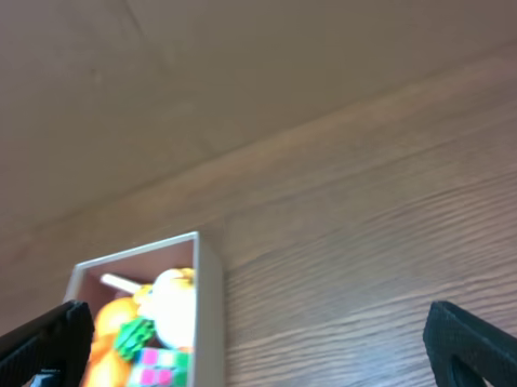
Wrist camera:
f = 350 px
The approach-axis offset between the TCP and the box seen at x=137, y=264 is 341 millimeters.
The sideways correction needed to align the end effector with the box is 167 millimeters left.
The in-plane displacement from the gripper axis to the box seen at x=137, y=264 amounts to 167 millimeters left and 229 millimeters down.
